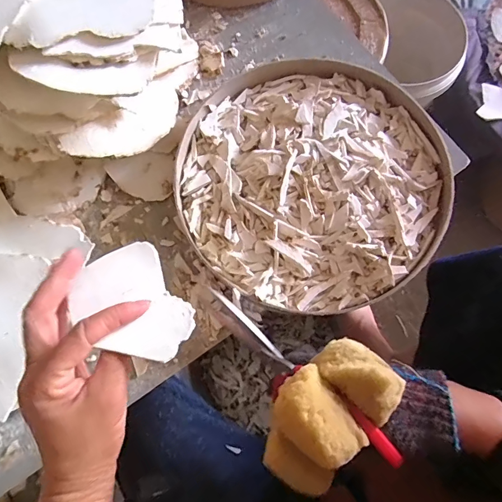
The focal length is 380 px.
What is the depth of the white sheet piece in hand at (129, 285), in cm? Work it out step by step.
Edges: (99, 258), (165, 362)
Actual span ≈ 9.2 cm
Span in the image = √((165 - 99)² + (362 - 258)²) = 123 px
Depth = focal length × actual span / span in the image = 380 × 9.2 / 123 = 28.4 cm
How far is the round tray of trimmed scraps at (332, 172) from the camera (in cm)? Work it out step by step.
Edges: (174, 186), (454, 186)
Actual span ≈ 32.8 cm
Span in the image = 454 - 174 = 280 px
Depth = focal length × actual span / span in the image = 380 × 32.8 / 280 = 44.5 cm
